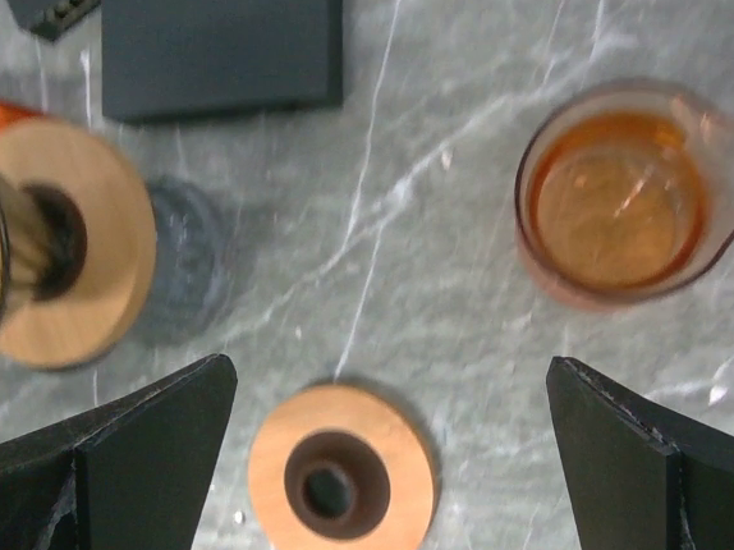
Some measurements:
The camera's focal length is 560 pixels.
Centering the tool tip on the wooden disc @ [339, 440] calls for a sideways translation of 37 mm left.
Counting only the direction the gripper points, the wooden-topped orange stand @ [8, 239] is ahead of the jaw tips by 64 mm.
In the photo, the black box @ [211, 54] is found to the left of the gripper.
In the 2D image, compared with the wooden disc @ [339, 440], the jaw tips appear higher.
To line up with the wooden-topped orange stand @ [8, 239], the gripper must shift left.
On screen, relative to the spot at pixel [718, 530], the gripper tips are higher.
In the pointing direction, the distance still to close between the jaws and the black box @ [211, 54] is 247 mm.
